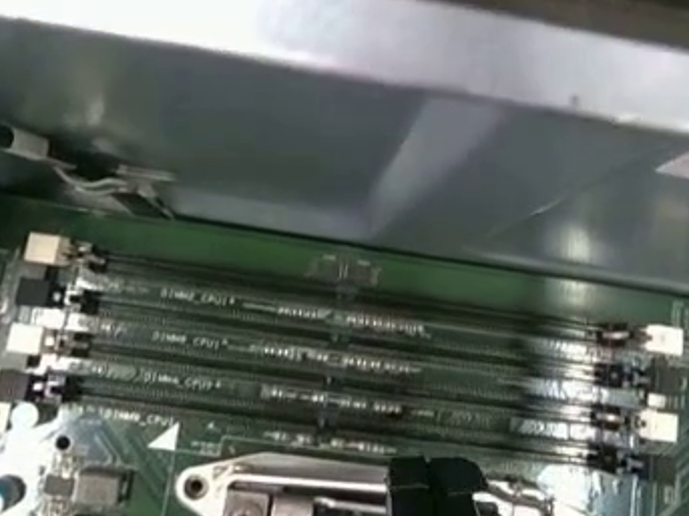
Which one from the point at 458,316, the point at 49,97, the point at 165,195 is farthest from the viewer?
the point at 458,316

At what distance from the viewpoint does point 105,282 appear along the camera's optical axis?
0.195m

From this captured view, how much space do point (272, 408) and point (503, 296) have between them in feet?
0.212

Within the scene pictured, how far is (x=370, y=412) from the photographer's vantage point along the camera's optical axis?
20.0 cm

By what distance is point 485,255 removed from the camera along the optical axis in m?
0.191

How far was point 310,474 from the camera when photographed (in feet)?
0.643

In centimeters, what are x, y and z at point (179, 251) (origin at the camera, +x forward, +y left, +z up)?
(20.0, 4.0, 0.2)

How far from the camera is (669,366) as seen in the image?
0.192 meters

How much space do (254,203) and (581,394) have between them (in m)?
0.097

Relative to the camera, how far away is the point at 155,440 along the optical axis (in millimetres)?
196

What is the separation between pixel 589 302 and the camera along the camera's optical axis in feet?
0.658

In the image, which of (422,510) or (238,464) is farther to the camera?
(238,464)

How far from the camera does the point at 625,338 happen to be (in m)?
0.202

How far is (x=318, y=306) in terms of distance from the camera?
0.201 meters

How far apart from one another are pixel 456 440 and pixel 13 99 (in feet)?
0.423

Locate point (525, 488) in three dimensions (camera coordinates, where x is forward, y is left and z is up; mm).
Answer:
(201, -45, -57)

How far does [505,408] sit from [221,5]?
16.5 centimetres

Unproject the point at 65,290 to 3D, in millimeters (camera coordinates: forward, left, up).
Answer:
(187, 64, -7)

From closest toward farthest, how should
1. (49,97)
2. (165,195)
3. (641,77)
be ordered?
1. (641,77)
2. (49,97)
3. (165,195)

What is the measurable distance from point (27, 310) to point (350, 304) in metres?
0.075

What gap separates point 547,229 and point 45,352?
114 mm

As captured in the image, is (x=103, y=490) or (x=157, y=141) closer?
(x=157, y=141)
